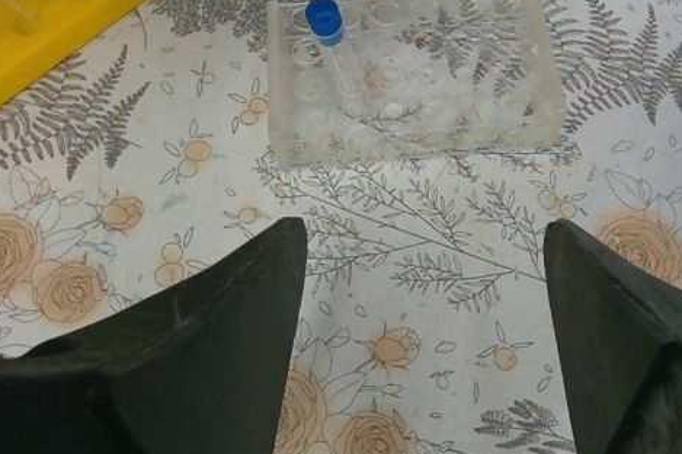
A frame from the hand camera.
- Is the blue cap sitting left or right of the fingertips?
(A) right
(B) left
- (B)
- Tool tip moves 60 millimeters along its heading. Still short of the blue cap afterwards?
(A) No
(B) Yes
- (B)
